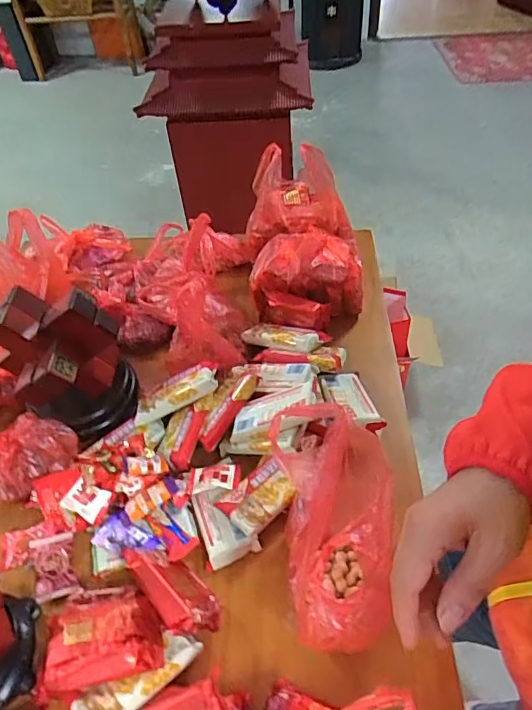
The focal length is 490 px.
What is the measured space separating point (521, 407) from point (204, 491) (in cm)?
42.4

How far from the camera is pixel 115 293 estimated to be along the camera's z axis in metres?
0.891

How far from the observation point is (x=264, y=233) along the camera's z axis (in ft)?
3.192

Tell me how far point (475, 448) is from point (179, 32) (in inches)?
54.71

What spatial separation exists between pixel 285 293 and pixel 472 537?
0.592 m

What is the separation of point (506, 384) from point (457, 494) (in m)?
0.106

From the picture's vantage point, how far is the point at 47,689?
47.5 centimetres

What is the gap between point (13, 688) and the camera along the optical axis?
0.513 m

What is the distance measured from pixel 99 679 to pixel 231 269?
0.765 meters

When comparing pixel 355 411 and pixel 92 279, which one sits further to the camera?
pixel 92 279

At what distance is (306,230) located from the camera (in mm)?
886

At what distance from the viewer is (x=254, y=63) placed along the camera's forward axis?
4.586ft

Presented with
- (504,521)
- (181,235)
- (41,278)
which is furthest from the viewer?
(181,235)

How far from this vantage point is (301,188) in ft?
3.323

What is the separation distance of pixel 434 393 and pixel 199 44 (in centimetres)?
131.1

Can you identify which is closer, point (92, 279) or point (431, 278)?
point (92, 279)

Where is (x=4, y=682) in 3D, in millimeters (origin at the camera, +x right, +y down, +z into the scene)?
(-275, 344, 510)

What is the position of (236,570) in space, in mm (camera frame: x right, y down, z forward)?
(-38, 273, 617)

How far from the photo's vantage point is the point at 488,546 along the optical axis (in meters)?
0.320

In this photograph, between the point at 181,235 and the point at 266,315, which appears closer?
the point at 266,315

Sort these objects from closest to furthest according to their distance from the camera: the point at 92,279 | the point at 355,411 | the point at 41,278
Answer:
the point at 355,411, the point at 41,278, the point at 92,279

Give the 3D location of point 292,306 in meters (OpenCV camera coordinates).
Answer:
(0.045, -0.082, 0.834)

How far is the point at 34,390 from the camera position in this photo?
65.7 centimetres
